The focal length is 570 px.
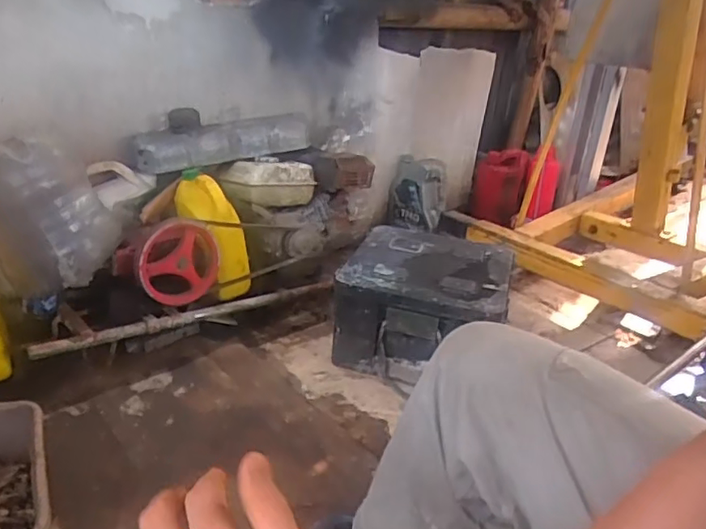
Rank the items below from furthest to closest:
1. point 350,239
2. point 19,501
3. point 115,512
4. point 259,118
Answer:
point 350,239, point 259,118, point 115,512, point 19,501

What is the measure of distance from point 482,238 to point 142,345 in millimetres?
1018

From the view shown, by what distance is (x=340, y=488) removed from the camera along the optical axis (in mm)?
982

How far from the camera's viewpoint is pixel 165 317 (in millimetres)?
1222

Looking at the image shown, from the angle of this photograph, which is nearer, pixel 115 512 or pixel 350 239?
pixel 115 512

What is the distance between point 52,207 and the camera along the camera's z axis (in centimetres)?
107.8

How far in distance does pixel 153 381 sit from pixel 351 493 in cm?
50.7

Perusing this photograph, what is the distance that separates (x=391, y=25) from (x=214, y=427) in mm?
1295

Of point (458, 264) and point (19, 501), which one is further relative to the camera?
point (458, 264)

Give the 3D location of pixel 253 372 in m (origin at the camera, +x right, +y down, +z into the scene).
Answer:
(-0.223, 0.243, 1.265)

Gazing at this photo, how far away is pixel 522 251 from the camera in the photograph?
5.448 feet

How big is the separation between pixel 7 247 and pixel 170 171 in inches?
16.42

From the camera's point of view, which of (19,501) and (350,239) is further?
(350,239)

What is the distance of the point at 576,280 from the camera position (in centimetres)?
151.3

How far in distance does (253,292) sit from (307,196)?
0.288 meters

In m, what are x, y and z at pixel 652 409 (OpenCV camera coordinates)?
(0.228, 0.111, 0.449)

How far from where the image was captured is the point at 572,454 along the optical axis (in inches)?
17.79

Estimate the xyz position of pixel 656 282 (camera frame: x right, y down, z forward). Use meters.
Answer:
(0.751, 0.045, 1.456)

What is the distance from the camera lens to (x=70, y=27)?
3.727ft

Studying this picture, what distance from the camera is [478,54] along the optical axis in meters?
2.022

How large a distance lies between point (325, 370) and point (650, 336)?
2.910ft

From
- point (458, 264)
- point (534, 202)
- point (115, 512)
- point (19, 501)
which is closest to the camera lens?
point (19, 501)

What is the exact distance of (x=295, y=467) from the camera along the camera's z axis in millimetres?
1009
